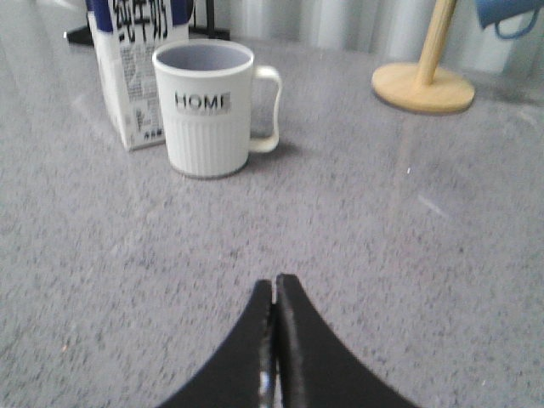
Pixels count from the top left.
Input: I'd like the distance from the camera to point column 314, row 158. [metres] No need to be exact.
Output: Approximately 0.40 m.
Input: Please identify which of point column 450, row 226 and point column 416, row 76 is nearest the camera.
Output: Point column 450, row 226.
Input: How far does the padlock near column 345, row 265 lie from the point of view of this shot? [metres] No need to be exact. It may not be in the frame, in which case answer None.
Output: None
Input: What distance separates the cup near column 208, row 111 from the camera? [metres] No need to be exact. It may not be in the frame, in which case answer None.
Output: Approximately 0.32 m.
